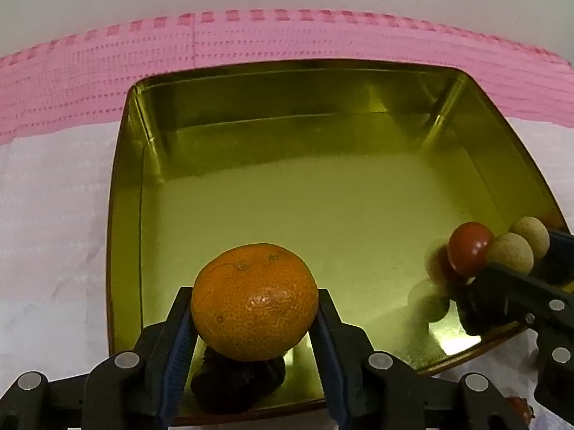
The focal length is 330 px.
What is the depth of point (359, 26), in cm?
30.2
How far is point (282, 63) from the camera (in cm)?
18.5
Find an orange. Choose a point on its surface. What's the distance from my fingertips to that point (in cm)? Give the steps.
Where the fingertips would meet: at (250, 295), depth ≈ 13.1 cm
Orange: at (254, 296), depth ≈ 9.3 cm
Ahead = object depth − fingertip depth = 9.3 − 13.1 = -3.8 cm
Right of the fingertips ≈ 0.1 cm
Down from the fingertips ≈ -1.0 cm
Total distance = √(ahead² + right² + down²) = √((-3.8)² + 0.1² + (-1.0)²) = 3.9 cm
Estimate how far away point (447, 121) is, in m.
0.23
